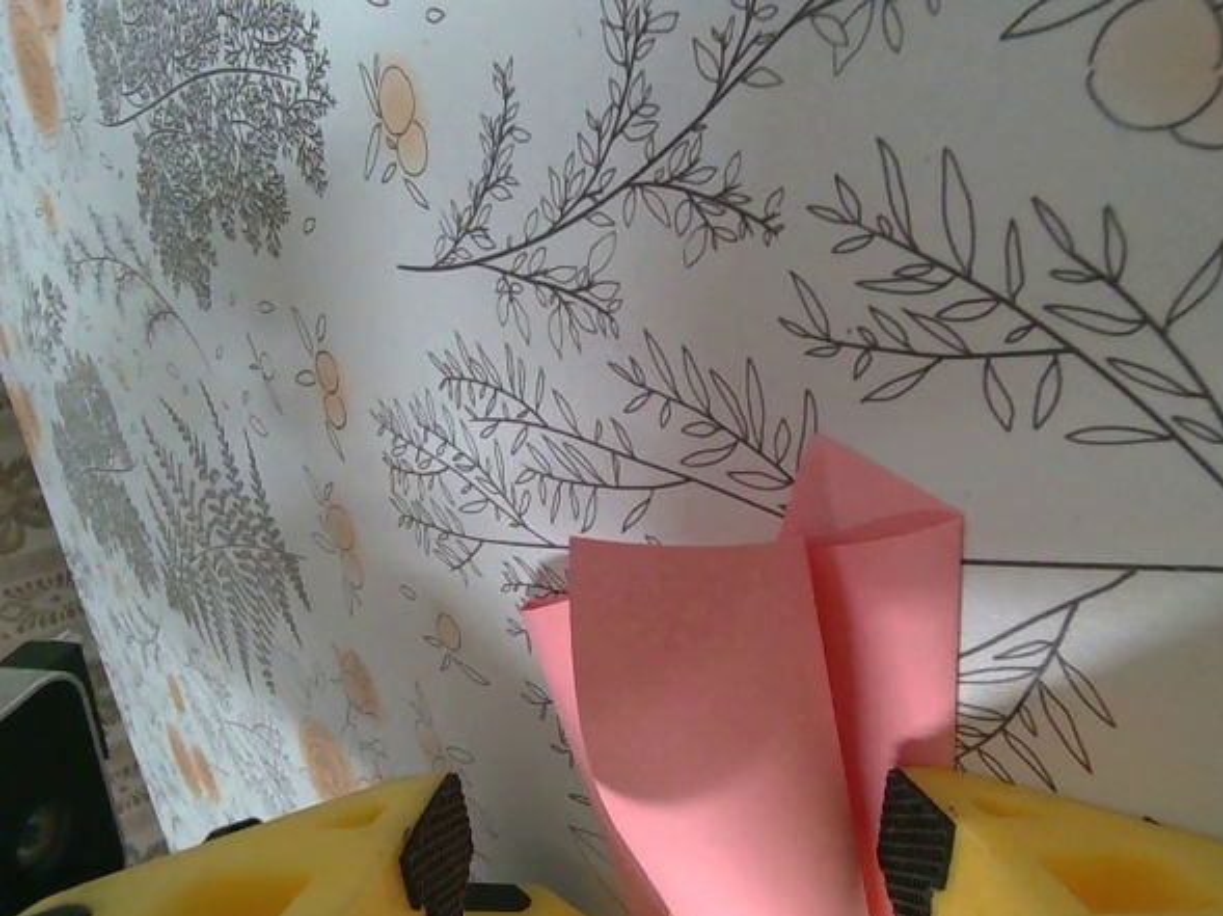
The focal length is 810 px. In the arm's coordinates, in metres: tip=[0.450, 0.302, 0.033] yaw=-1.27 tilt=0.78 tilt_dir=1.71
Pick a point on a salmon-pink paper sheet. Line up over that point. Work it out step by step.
Salmon-pink paper sheet: pixel (740, 690)
Where the gripper would land: (680, 806)
Gap right in the picture ≈ 0.006 m
Gap up in the picture ≈ 0.017 m
Picture right, in the arm's axes = (cos(yaw), sin(yaw)) = (cos(-1.27), sin(-1.27)) = (0.296, -0.955)
Picture up, in the arm's axes = (-sin(yaw), cos(yaw)) = (0.955, 0.296)
Move = gap right × picture right + gap up × picture up = 0.006 × (0.296, -0.955) + 0.017 × (0.955, 0.296) = (0.018, -0.001) m
Goal = tip + move = (0.450, 0.302) + (0.018, -0.001) = (0.468, 0.301) m
Distance to move = √(0.018² + (-0.001)²) = 0.018 m
Already lined up (within 0.02 m)? 0.018 < 0.02, so yes
